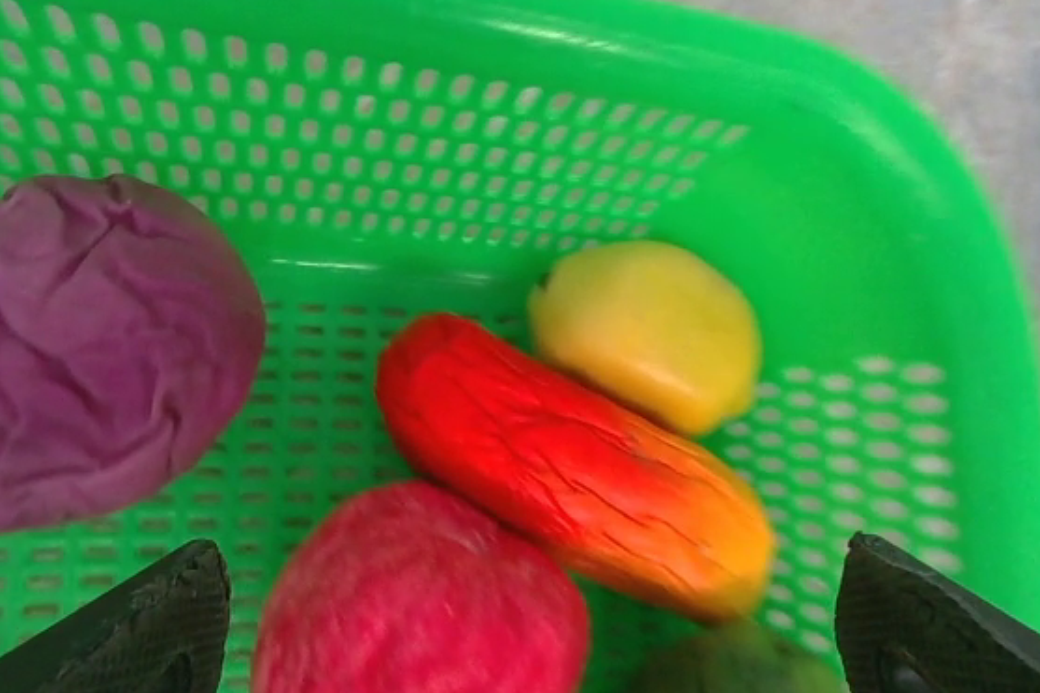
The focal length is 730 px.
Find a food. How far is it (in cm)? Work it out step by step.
Pixel: (574, 464)
Edges: (379, 366), (767, 580)
Span in the image = √((767 − 379)² + (580 − 366)²) = 443 px
Actual span ≈ 11.6 cm
Depth = focal length × actual span / span in the image = 730 × 11.6 / 443 = 19.1 cm
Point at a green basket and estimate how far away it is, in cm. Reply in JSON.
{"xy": [490, 79], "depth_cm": 14.7}
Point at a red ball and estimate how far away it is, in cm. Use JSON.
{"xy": [419, 632], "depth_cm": 13.6}
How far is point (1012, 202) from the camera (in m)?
0.314
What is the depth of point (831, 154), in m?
0.169
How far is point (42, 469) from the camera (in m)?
0.128
